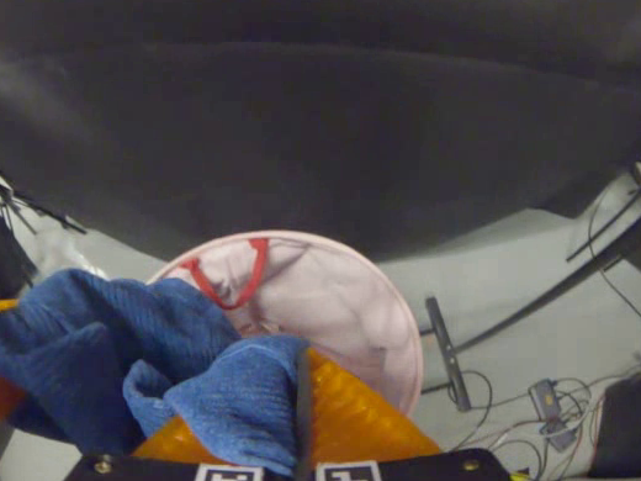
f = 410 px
Determine the distance from the spot at [507, 70] to the spot at [200, 25]. (Unit: meters)
0.400 m.

camera to the spot at [398, 438] longer than camera to the spot at [507, 70]? Yes or no?
No.

Range to the spot at [457, 174], in meters?
0.640 m.

I'd like the distance from the camera to the spot at [366, 86]. (Unit: meters)
0.482 m.

Along the viewing direction, how far away is the spot at [371, 94], in meters?
0.492 m.

Quick one: depth of the spot at [200, 25], in meters?
0.394 m.

